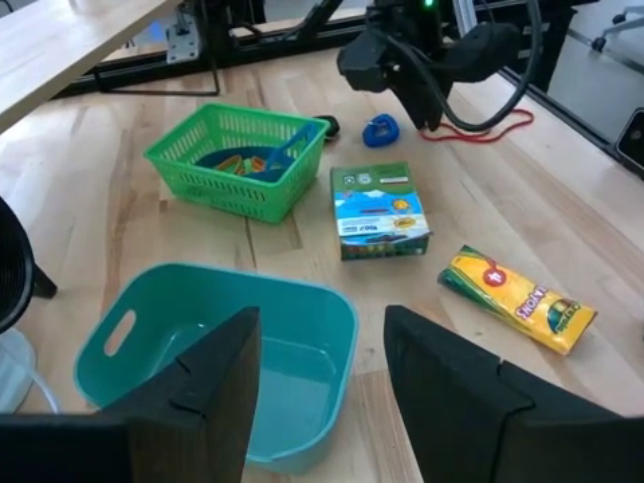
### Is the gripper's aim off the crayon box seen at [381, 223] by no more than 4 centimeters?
No.

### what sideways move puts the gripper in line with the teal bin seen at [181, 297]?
With respect to the gripper tips, the lateral displacement of the teal bin seen at [181, 297] is 8.4 centimeters left.

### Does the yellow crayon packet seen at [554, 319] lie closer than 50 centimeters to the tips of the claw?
Yes.

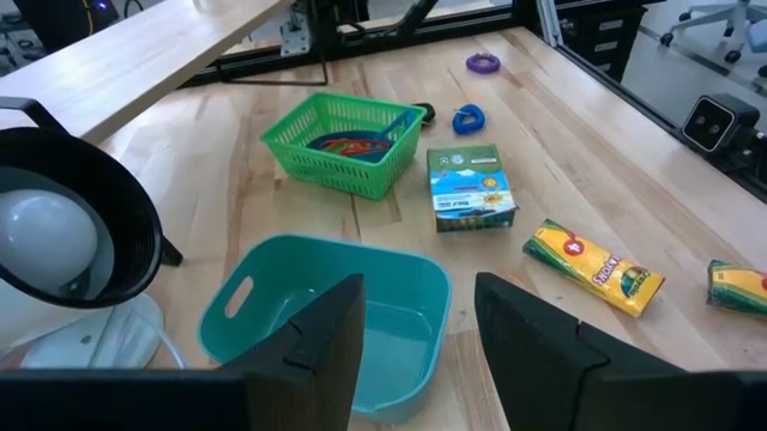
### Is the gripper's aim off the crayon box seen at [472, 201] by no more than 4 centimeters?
No.

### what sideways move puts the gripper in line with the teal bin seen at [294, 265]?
With respect to the gripper tips, the lateral displacement of the teal bin seen at [294, 265] is 8.4 centimeters left.

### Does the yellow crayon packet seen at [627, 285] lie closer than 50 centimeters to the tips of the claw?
Yes.

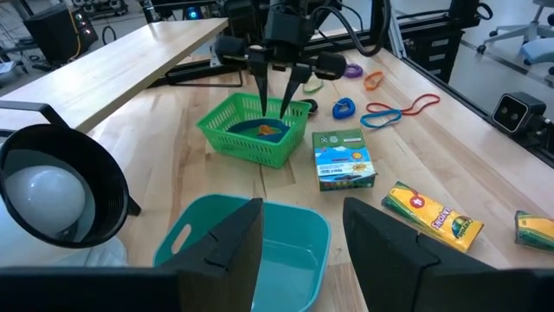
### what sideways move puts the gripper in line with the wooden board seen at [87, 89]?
With respect to the gripper tips, the lateral displacement of the wooden board seen at [87, 89] is 26.4 centimeters left.

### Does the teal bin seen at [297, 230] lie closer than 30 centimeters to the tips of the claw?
Yes.

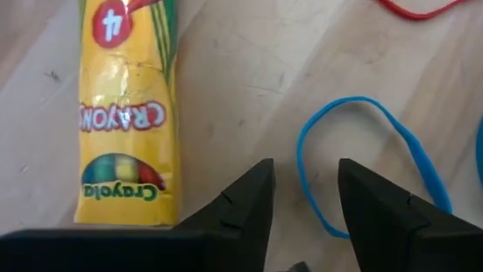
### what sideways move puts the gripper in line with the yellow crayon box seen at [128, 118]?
With respect to the gripper tips, the lateral displacement of the yellow crayon box is 5.4 centimeters left.

